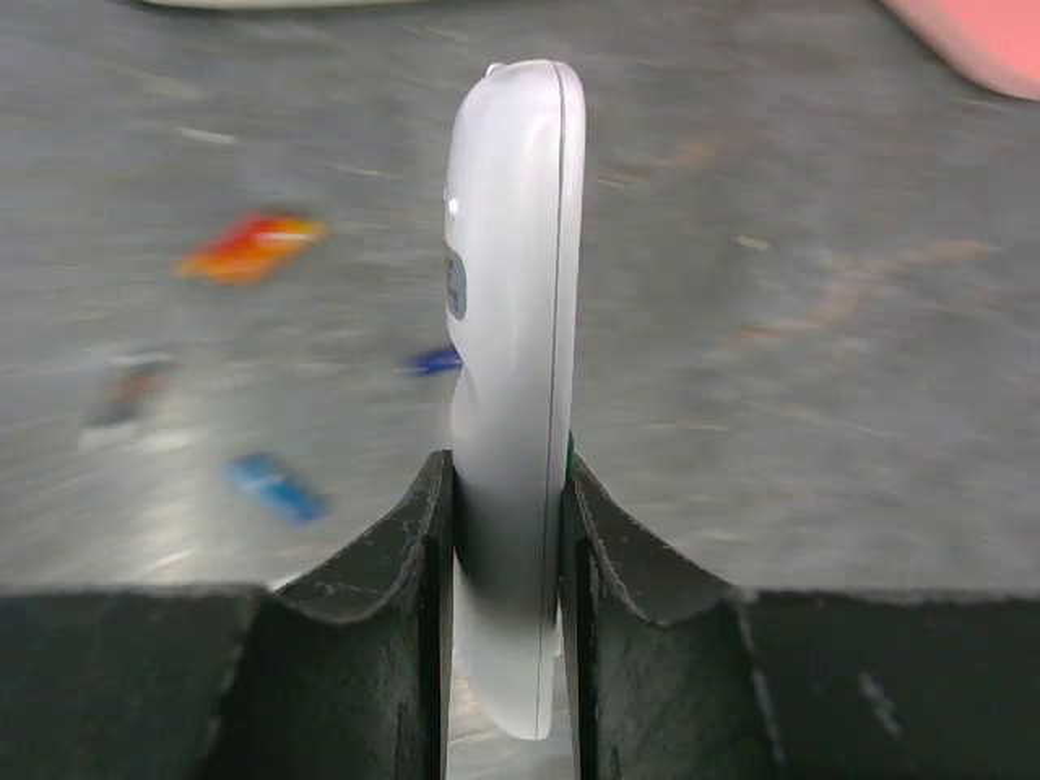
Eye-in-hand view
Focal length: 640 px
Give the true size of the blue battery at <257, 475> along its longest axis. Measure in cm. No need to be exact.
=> 4
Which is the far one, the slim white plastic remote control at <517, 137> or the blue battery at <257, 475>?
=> blue battery
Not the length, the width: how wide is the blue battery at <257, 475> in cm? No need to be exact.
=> 2
